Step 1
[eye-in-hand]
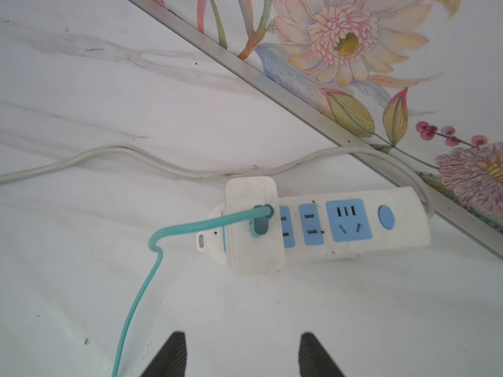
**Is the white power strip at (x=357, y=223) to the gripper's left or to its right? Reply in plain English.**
Right.

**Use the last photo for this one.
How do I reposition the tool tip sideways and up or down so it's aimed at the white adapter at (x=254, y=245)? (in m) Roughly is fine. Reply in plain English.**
That's 0.01 metres right and 0.01 metres up.

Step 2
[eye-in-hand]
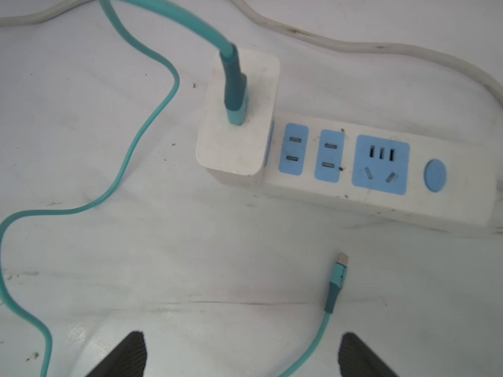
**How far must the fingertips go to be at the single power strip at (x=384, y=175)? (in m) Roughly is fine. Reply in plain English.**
Around 0.14 metres to the single power strip at (x=384, y=175).

